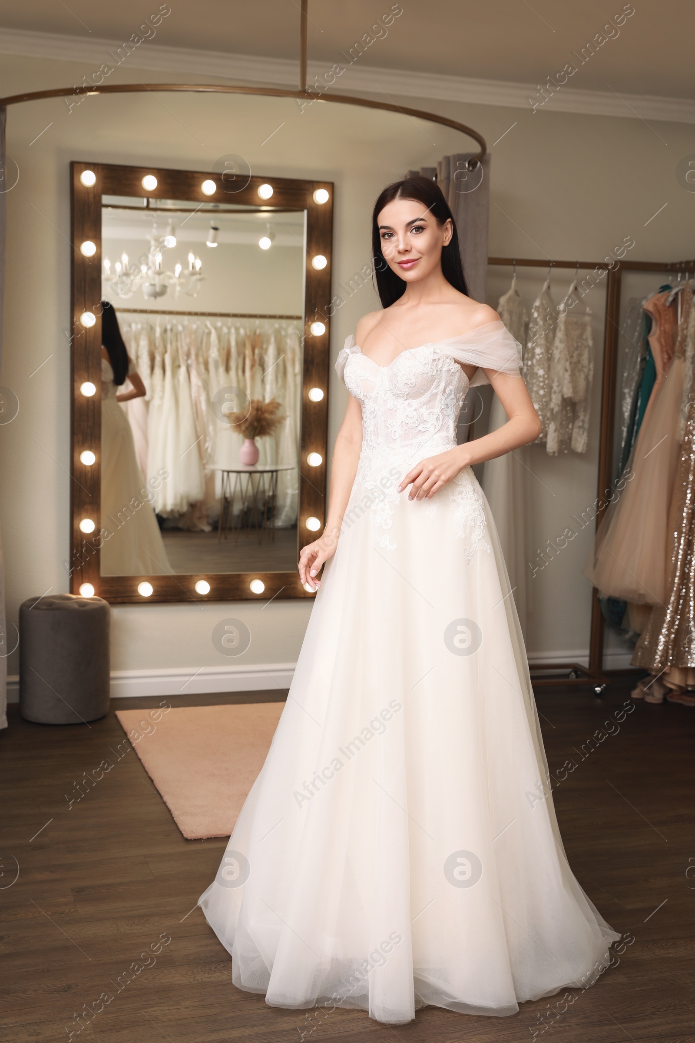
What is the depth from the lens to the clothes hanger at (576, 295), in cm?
450.0
